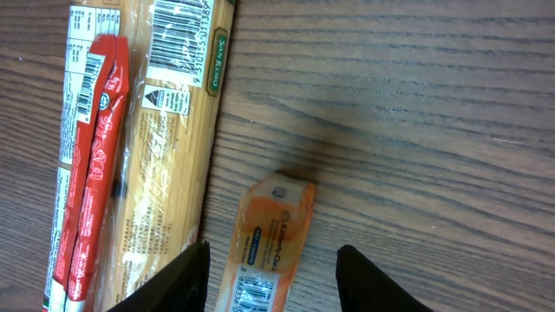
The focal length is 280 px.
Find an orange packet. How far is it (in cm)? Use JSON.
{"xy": [276, 204], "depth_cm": 10.2}
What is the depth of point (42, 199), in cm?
18.9
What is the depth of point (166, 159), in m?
0.136
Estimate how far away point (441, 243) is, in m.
0.138
